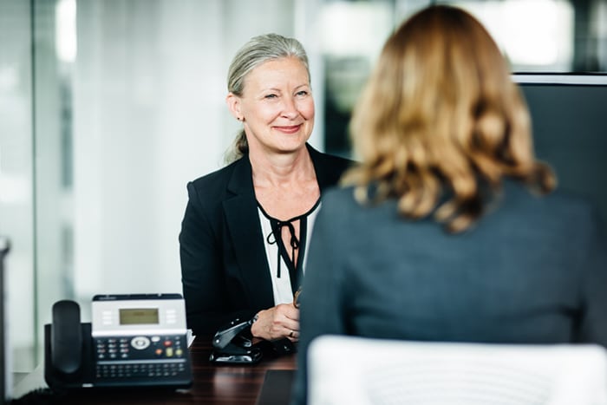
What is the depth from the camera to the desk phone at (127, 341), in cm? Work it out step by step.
Edge pixels: (44, 343), (192, 339)
Real span across the line of sight ≈ 24.6 cm
Span in the image = √((192 - 44)² + (343 - 339)²) = 148 px
Focal length ≈ 1360 px
Depth = focal length · real span / span in the image = 1360 · 24.6 / 148 = 226.1 cm
